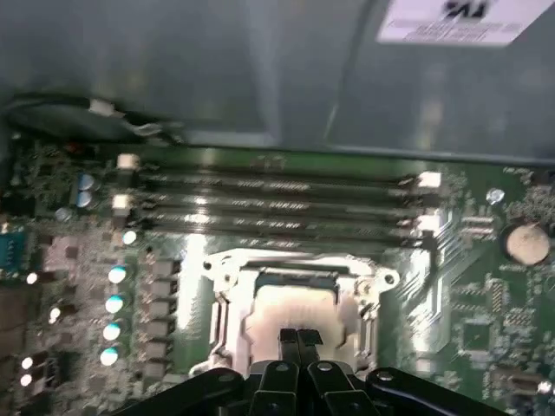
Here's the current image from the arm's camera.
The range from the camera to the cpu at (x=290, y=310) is 17.2 cm.
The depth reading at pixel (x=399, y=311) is 17.7 cm.
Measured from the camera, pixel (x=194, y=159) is 18.7 cm away.
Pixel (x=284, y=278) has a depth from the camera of 17.6 cm.
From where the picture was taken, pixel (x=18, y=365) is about 17.8 cm away.
